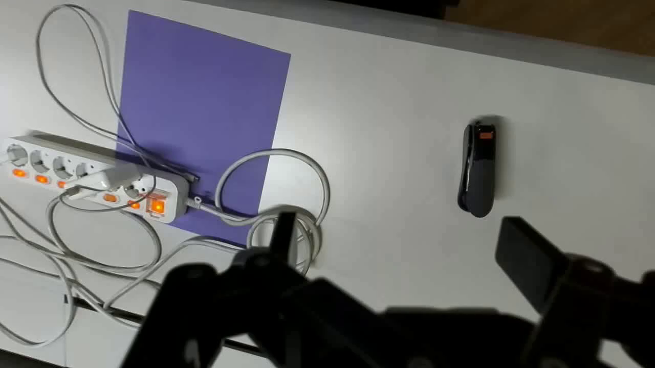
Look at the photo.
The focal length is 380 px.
the black stapler-like gadget width estimate: 4 cm
max dimension of the black stapler-like gadget: 13 cm
more remote of the black stapler-like gadget and the larger lit switch at column 158, row 206: The larger lit switch
estimated 3D distance, the white plug at column 110, row 178 to the purple sheet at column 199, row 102: 17 cm
range to the white plug: 53 cm
